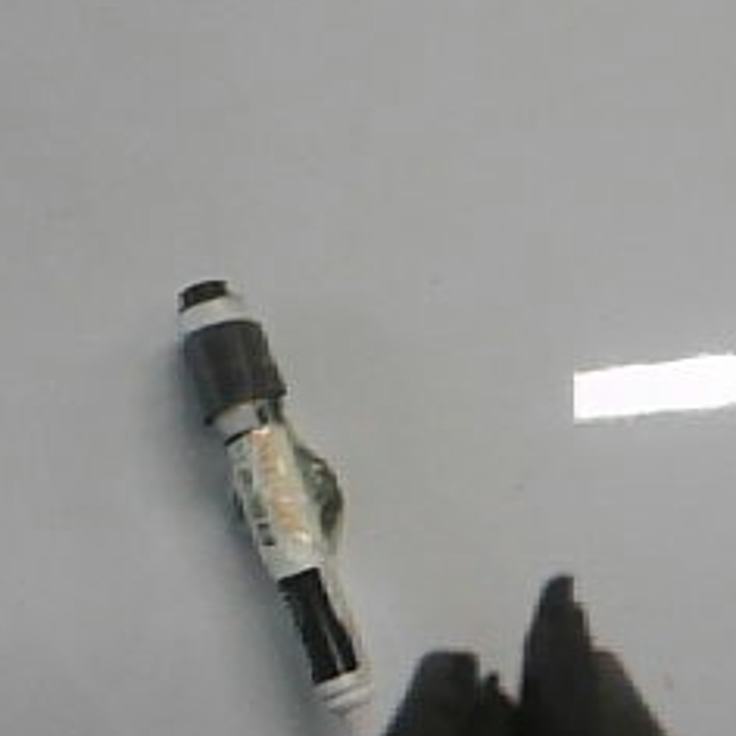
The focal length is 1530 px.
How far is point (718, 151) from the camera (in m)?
0.429
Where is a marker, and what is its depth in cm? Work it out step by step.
Location: (285, 488)
Edge pixels: (198, 285), (370, 690)
Span in the image = sqrt((370 - 198)^2 + (690 - 285)^2) = 440 px
Physical span: about 11.5 cm
Depth = focal length * physical span / span in the image = 1530 * 11.5 / 440 = 40.0 cm
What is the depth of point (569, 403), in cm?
42.4
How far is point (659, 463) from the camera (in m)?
0.423
